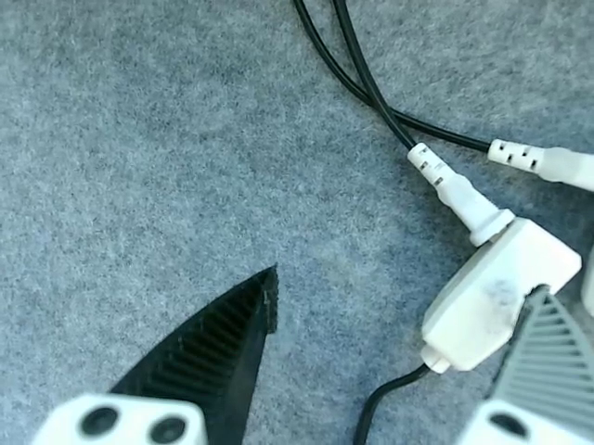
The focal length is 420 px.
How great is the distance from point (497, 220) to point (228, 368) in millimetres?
98

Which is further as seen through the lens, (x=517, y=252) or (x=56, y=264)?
(x=56, y=264)

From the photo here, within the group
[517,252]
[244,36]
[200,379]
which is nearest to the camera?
[200,379]

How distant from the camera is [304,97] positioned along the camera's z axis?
7.21 inches

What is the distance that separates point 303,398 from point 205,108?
0.455 feet

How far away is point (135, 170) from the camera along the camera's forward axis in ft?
0.68

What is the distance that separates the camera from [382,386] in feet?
0.57

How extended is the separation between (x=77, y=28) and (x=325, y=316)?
188 millimetres

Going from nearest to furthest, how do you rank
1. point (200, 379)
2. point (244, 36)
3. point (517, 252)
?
1. point (200, 379)
2. point (517, 252)
3. point (244, 36)

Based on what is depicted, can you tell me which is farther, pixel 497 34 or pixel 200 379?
pixel 497 34

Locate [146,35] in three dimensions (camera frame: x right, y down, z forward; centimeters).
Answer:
(-7.1, -9.2, 20.4)

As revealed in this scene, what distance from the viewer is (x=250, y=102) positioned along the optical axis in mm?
190

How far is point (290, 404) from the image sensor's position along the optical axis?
187mm

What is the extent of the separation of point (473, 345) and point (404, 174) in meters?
0.07

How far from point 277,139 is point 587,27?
12.4cm

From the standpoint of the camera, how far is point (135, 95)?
20.7 centimetres

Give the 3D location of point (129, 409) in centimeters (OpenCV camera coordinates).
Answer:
(-2.9, 3.3, 7.5)

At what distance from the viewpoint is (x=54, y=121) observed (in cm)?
21.9

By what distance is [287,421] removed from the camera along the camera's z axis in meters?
0.19

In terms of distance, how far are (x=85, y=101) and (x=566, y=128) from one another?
0.710 ft

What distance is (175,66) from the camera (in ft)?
0.66

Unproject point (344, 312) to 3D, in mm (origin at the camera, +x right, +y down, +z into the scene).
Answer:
(22, 37, 179)
